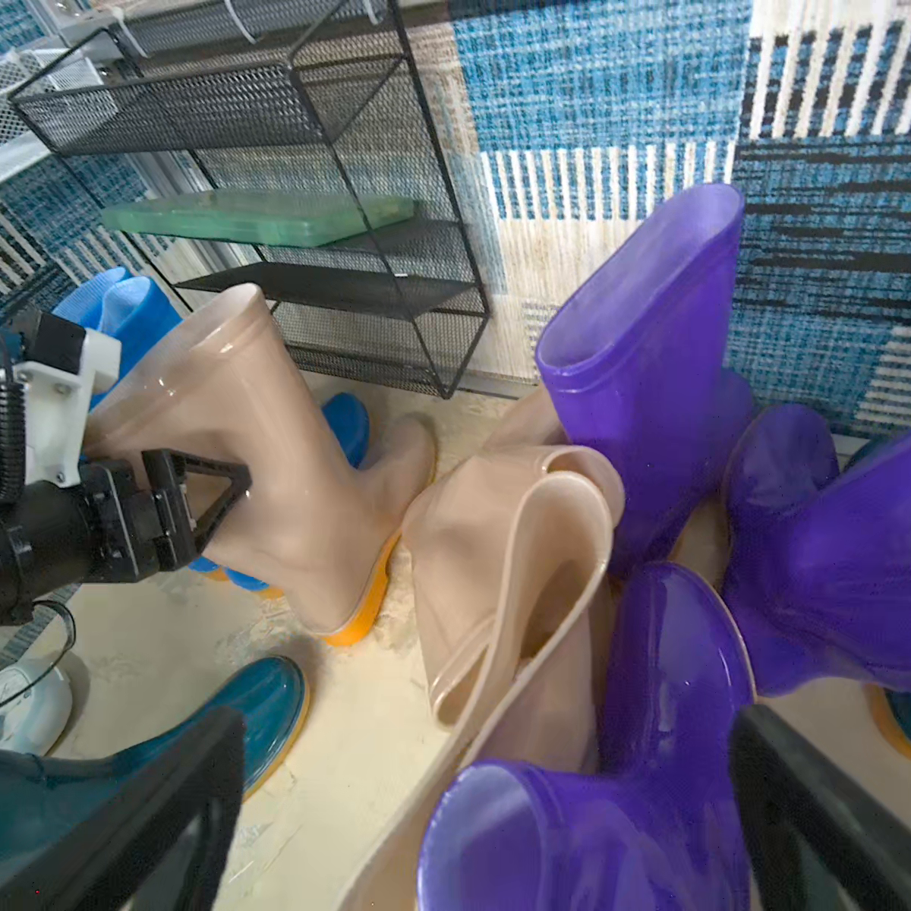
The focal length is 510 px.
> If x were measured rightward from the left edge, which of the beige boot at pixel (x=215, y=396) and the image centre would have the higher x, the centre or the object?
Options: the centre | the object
the centre
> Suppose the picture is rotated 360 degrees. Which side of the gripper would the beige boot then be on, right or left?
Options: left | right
left
